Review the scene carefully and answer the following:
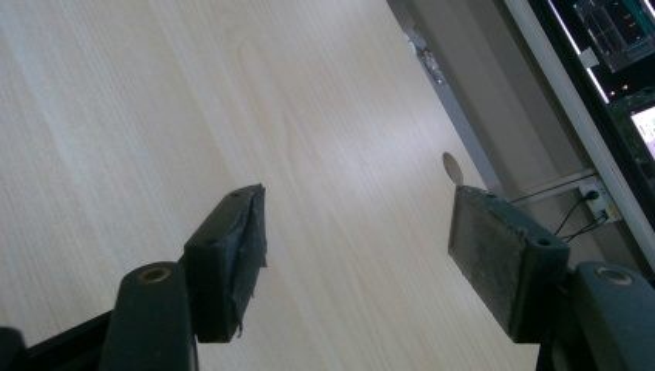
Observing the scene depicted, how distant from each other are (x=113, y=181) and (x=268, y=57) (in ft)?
0.55

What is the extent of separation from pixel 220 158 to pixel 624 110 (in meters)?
1.85

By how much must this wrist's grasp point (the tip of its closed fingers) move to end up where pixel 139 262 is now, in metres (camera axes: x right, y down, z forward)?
(-0.100, 0.031, 0.050)

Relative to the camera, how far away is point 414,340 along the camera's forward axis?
282mm

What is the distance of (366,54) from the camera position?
1.364ft

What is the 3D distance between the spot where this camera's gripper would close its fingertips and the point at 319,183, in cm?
16.0

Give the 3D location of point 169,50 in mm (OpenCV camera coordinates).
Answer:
(-103, -88, 219)

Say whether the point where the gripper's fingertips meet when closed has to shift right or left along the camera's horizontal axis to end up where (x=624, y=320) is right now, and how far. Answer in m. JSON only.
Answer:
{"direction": "right", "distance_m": 0.038}

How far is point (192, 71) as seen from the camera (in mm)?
225

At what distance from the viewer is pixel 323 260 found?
0.24m

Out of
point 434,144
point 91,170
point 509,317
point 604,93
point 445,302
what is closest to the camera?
point 509,317

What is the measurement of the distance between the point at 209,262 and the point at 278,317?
0.15m

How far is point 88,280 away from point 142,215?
38 millimetres

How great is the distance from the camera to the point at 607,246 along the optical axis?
1.61 meters

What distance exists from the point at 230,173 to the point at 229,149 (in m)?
0.02

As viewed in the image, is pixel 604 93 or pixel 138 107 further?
pixel 604 93

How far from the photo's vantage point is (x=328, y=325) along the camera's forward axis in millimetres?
227

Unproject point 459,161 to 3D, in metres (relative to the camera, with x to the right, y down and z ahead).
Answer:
(0.196, -0.035, 0.497)

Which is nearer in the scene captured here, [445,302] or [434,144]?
[445,302]

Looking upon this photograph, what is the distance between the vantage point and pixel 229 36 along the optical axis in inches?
10.31

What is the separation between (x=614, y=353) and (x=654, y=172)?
1.96 metres

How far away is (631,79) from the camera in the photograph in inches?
55.83

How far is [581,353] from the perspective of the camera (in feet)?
0.20

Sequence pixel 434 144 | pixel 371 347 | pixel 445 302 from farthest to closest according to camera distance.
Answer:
pixel 434 144, pixel 445 302, pixel 371 347

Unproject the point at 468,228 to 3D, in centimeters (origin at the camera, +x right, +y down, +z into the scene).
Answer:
(4.0, 1.2, 9.5)

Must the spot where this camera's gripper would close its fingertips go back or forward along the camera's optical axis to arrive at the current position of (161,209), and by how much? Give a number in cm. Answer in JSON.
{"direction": "forward", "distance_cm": 6.6}
